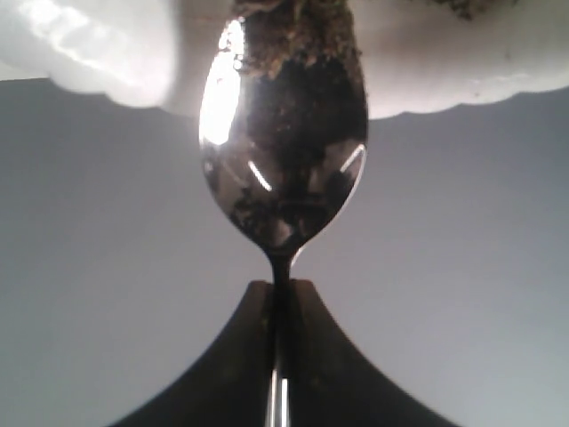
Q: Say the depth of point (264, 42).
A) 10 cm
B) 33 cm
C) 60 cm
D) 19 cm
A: A) 10 cm
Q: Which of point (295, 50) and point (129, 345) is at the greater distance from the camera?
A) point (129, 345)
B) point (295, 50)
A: A) point (129, 345)
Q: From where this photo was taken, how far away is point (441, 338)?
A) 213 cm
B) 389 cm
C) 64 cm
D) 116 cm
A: C) 64 cm
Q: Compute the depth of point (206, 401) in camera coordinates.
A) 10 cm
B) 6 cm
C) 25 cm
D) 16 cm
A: B) 6 cm
